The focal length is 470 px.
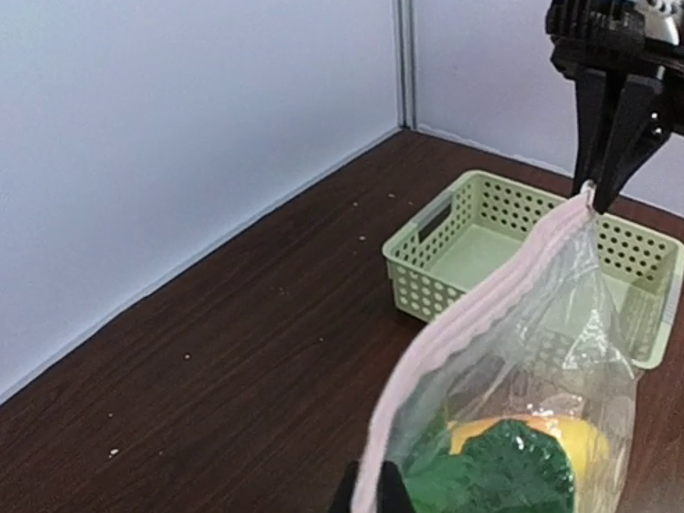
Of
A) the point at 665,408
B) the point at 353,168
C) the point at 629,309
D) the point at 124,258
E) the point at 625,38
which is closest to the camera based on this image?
the point at 625,38

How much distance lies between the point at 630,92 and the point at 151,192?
550mm

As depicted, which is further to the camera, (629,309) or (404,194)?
(404,194)

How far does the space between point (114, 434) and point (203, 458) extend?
10.9cm

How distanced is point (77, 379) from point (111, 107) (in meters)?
0.325

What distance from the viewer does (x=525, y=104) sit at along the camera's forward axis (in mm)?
748

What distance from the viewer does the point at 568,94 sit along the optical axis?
0.686m

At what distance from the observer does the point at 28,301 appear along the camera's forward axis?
48.6 centimetres

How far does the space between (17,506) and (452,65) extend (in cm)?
93.5

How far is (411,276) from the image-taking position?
468 millimetres

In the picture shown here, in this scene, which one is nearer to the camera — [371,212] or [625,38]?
[625,38]

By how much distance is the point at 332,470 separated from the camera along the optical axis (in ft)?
1.260

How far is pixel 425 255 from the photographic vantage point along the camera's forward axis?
54.6cm

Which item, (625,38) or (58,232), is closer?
(625,38)

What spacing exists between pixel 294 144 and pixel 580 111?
1.836 feet

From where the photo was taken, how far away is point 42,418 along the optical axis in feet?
1.457

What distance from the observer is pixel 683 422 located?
0.354 meters

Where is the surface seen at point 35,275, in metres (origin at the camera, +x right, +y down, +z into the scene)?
(-0.372, 0.025, 0.485)

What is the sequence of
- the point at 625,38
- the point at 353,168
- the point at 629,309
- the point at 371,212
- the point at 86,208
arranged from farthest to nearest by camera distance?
1. the point at 353,168
2. the point at 371,212
3. the point at 86,208
4. the point at 629,309
5. the point at 625,38

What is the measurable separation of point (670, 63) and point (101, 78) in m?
0.542

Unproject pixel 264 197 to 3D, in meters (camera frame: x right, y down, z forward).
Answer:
(-0.124, -0.093, 0.733)

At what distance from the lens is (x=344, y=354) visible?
1.596 feet

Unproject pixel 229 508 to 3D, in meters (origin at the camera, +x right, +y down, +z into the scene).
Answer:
(-0.100, 0.220, 0.362)
